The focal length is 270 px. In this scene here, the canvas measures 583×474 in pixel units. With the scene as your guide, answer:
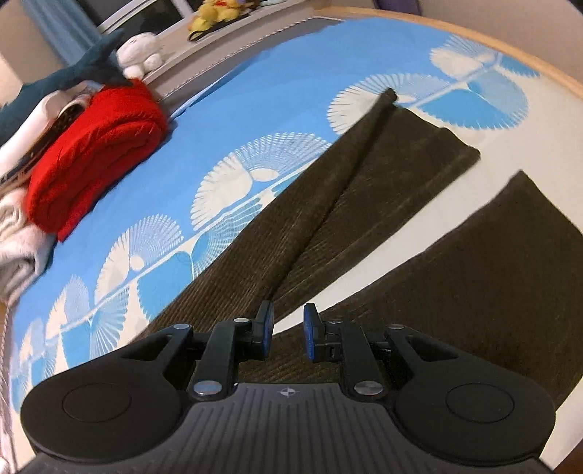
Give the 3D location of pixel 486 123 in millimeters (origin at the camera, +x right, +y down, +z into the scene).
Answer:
(318, -197, 327)

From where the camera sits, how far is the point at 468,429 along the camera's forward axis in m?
0.04

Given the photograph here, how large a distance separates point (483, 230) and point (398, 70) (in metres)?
0.43

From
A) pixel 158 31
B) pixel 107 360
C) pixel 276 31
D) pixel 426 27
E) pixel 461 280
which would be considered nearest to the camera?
pixel 107 360

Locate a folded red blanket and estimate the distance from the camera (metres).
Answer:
(95, 153), 0.585 metres

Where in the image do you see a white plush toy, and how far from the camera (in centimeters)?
(142, 51), 84.9 centimeters

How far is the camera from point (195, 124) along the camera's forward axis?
68.0 cm

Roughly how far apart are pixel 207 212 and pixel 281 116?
0.25 meters

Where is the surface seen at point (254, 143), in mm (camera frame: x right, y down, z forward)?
(-69, -197, 506)

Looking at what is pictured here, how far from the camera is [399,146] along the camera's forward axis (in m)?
0.35

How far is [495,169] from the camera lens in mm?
285

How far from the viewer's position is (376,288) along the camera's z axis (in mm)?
250

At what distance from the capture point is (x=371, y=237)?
289 millimetres

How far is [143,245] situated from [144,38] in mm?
1045

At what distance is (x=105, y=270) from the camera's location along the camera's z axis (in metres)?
0.51

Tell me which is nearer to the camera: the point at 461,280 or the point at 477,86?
the point at 461,280

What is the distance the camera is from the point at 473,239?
248mm

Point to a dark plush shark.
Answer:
(73, 77)

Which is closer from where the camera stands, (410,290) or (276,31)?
(410,290)

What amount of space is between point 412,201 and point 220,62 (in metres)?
1.05
